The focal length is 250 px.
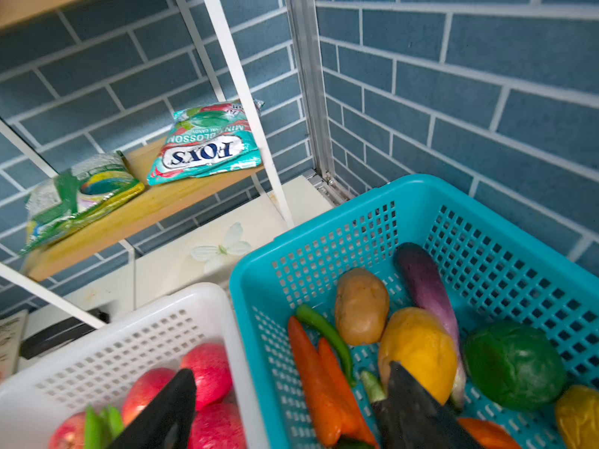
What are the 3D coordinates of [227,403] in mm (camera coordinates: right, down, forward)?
(-72, 167, 241)

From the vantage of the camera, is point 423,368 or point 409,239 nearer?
point 423,368

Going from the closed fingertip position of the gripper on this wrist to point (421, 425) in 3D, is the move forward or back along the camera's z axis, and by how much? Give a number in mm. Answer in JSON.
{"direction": "back", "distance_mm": 23}

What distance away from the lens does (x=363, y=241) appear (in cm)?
32.8

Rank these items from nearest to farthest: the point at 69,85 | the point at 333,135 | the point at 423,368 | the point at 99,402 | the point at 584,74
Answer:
1. the point at 584,74
2. the point at 423,368
3. the point at 99,402
4. the point at 69,85
5. the point at 333,135

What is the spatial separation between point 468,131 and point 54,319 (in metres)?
0.664

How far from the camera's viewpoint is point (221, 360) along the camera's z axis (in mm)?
259

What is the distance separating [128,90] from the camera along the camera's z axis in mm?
369

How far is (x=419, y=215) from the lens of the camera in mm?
326

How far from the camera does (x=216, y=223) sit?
0.501m

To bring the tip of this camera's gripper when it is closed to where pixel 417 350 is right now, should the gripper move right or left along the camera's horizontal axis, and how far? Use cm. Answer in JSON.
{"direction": "right", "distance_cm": 11.1}

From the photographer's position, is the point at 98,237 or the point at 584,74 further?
the point at 98,237

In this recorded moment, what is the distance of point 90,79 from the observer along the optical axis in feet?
1.125

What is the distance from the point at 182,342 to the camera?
0.932ft

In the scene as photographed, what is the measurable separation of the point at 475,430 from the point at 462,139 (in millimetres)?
239

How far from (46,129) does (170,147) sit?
21.3 cm

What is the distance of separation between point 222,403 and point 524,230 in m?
0.327

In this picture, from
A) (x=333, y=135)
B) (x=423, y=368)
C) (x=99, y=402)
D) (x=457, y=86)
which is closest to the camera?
(x=423, y=368)

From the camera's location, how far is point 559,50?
18.1 cm

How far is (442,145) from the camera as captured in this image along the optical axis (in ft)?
0.956

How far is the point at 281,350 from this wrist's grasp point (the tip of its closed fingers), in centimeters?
17.8

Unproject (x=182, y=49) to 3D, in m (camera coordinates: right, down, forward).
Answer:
(-0.174, -0.242, 0.376)

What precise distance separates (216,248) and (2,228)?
0.339 meters

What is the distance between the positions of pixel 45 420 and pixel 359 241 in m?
0.399

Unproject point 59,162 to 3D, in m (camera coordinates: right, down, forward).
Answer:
(-0.371, -0.089, 0.375)

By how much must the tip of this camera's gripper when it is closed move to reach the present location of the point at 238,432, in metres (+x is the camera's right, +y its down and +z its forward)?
(-0.050, 0.123, 0.128)

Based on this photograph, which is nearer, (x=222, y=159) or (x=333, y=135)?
(x=222, y=159)
